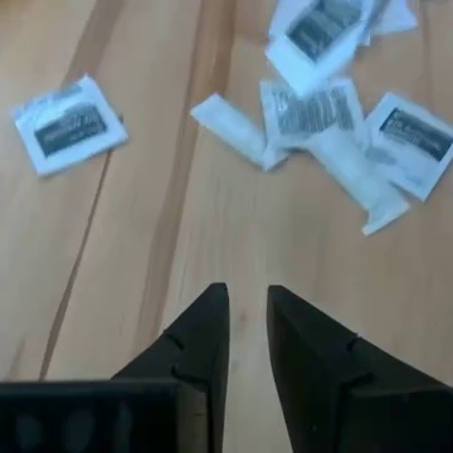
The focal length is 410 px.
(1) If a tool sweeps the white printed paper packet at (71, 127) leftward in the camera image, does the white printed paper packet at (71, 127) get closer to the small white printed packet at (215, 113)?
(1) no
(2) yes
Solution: (1)
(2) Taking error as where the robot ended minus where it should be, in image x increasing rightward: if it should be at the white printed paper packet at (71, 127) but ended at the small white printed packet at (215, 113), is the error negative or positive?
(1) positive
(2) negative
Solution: (1)
